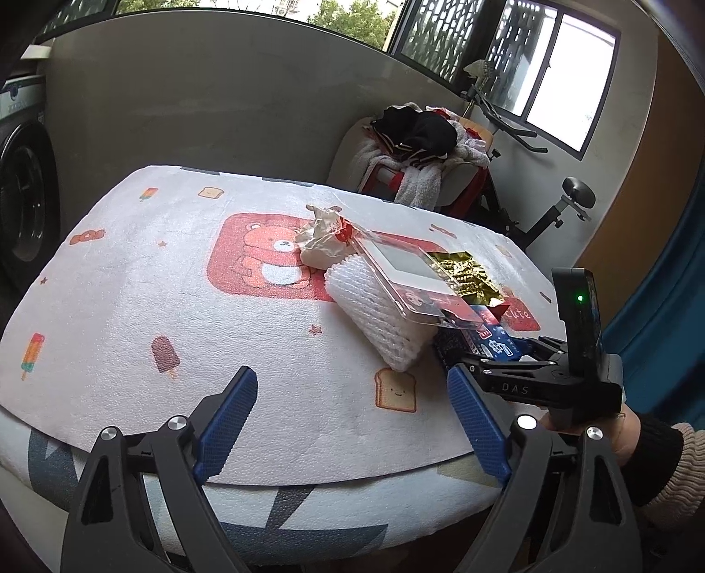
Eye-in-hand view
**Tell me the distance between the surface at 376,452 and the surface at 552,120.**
The straight-line distance between the surface at 376,452 and the surface at 552,120 is 2.068 metres.

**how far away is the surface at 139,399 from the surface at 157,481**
Between the surface at 157,481 and the surface at 139,399, the distance is 0.064 metres.

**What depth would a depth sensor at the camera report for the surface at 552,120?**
The distance between the lens and the surface at 552,120 is 1.143 metres.

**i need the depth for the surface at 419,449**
In camera coordinates, the surface at 419,449 has a depth of 0.189 metres.

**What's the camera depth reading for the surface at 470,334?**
In camera coordinates, the surface at 470,334 has a depth of 0.253 metres.

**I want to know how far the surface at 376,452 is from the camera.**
The surface at 376,452 is at a depth of 0.180 metres.

